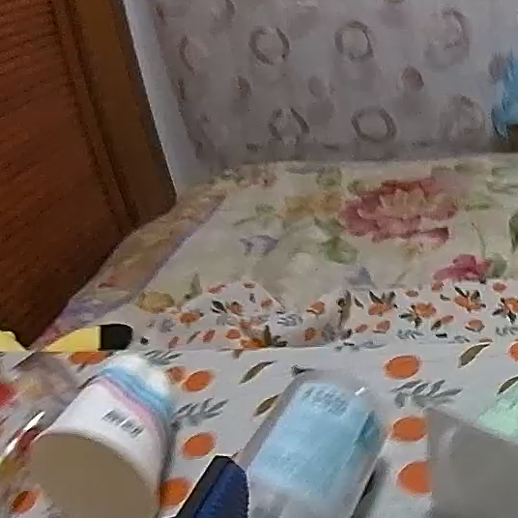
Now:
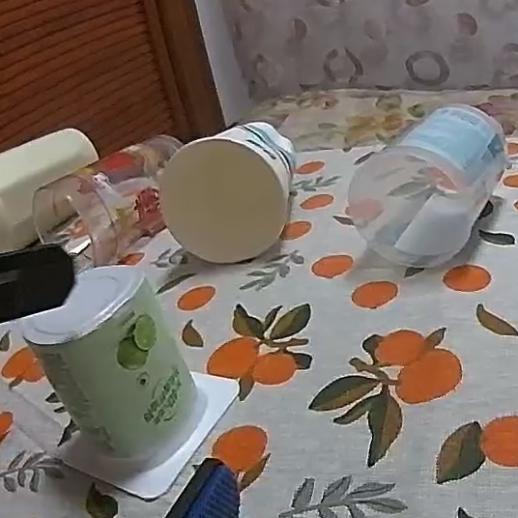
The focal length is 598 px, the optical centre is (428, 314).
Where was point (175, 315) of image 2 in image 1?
out of view
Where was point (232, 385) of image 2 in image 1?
out of view
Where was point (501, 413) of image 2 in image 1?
out of view
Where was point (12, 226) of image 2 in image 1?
out of view
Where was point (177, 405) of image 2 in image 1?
out of view
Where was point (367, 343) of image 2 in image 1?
out of view
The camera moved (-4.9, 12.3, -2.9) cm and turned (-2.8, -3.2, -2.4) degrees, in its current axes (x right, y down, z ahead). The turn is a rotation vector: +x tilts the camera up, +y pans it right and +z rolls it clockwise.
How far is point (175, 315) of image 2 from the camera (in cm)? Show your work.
Same point in image 1: out of view, so can't triangulate
Depth ~ 27.8 cm
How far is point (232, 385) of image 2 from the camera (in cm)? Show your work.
Same point in image 1: out of view, so can't triangulate
Depth ~ 22.8 cm
